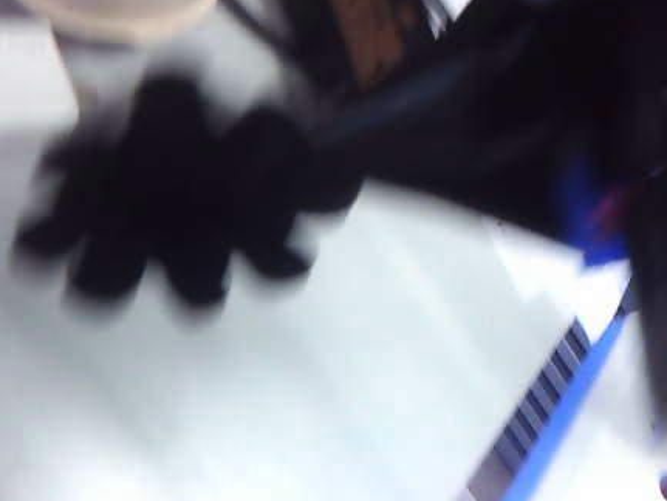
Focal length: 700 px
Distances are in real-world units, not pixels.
The Euclidean distance from the spot at (381, 357) to the spot at (36, 173) measures 0.184 m.
Comparing how far the spot at (381, 357) and the spot at (386, 144) are from the camera, the nearer is the spot at (386, 144).
The camera is separated from the spot at (36, 173) by 0.283 m.
In camera coordinates, the spot at (259, 133) has a depth of 0.181 m.
